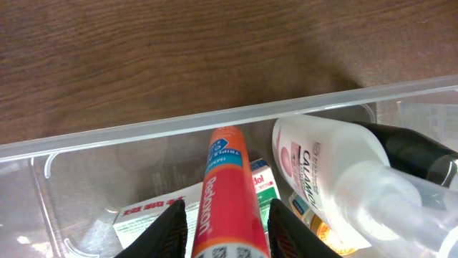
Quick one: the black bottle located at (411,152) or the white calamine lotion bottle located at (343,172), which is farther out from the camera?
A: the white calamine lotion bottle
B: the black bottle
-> B
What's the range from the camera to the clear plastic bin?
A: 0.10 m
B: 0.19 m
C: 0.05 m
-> B
